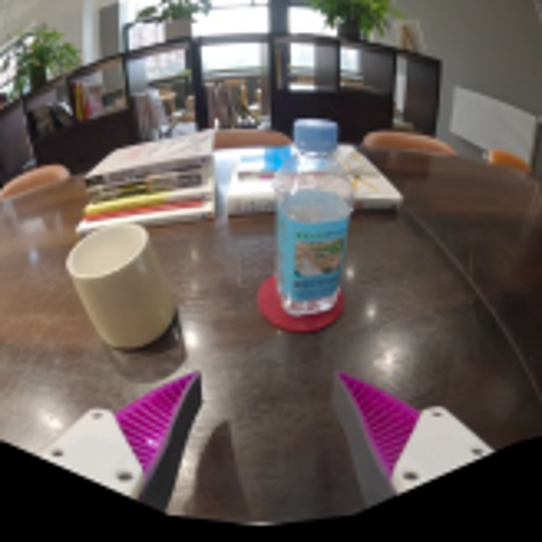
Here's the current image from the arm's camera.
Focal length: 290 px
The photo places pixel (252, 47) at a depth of 416 centimetres.
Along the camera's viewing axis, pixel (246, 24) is 405 centimetres out.
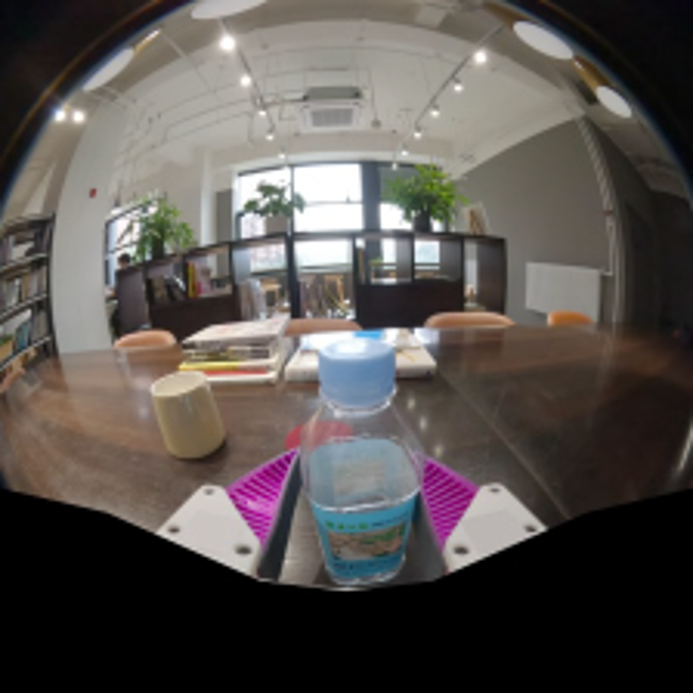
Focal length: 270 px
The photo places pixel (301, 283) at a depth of 166 centimetres.
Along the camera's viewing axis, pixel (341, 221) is 571 centimetres out.
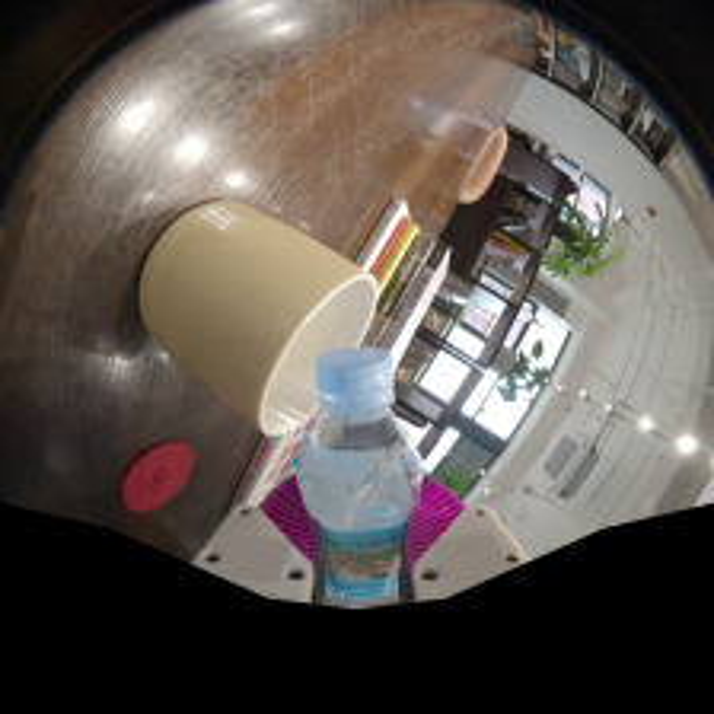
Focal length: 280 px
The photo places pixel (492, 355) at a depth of 140 centimetres.
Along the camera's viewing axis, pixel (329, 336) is 14 centimetres out.
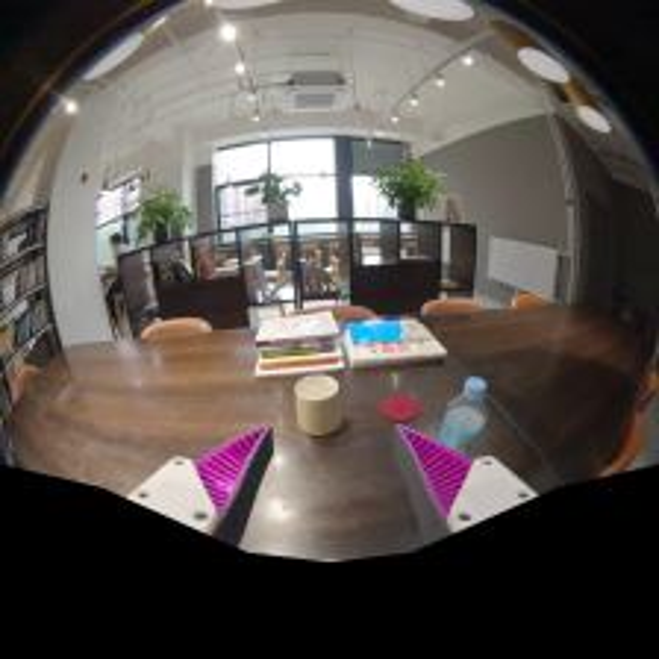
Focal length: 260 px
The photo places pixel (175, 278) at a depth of 170 centimetres.
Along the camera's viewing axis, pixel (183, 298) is 169 centimetres out.
